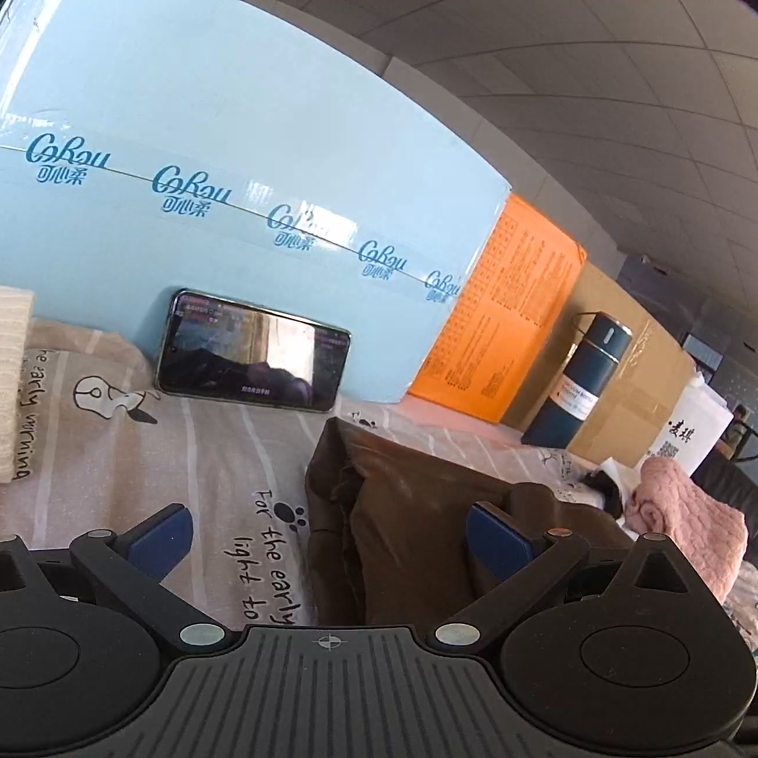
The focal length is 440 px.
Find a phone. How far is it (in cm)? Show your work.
Pixel: (254, 364)
Edge pixels: (244, 402), (263, 308)
Apparent size = √((263 − 244)² + (402 − 308)²) = 96 px
Actual size ≈ 7.3 cm
Depth = focal length × actual size ÷ apparent size = 440 × 7.3 ÷ 96 = 33.5 cm
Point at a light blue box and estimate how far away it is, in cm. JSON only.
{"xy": [213, 146], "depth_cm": 23.9}
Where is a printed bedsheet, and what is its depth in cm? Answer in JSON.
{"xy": [213, 466], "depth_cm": 23.3}
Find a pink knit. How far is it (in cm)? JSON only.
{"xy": [691, 518], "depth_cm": 38.4}
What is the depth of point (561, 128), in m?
2.91
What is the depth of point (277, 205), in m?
0.29
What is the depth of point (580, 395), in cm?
52.2
